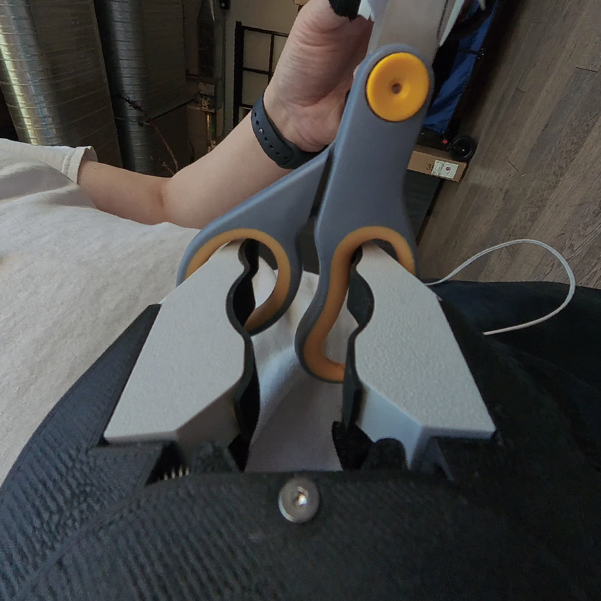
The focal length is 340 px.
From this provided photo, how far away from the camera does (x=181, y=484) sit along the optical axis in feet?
0.184

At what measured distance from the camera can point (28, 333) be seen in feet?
0.575

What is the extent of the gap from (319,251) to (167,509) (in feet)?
0.260

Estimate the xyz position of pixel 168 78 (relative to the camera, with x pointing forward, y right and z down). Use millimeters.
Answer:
(2912, -1197, -2041)

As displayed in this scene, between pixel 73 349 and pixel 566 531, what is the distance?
0.194m

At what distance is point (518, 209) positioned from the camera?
157.9 centimetres

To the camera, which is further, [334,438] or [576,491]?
[334,438]

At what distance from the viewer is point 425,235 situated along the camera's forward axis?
2.927 m

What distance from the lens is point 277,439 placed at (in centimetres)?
17.0

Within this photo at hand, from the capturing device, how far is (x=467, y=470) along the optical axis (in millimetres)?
61

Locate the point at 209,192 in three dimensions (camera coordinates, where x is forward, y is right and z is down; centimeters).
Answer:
(32.7, -8.9, -10.8)

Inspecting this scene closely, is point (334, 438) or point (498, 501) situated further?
point (334, 438)

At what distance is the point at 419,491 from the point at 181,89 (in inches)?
156.22

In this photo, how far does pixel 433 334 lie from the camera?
0.084 m

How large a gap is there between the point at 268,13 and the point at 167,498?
5313 millimetres

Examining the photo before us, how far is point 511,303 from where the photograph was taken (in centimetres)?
28.9

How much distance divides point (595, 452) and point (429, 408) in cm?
24.2

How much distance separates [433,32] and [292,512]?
0.116 m

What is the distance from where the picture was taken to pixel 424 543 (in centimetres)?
5.0

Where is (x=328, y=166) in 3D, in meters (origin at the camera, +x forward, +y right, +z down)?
(0.105, 0.009, -0.044)
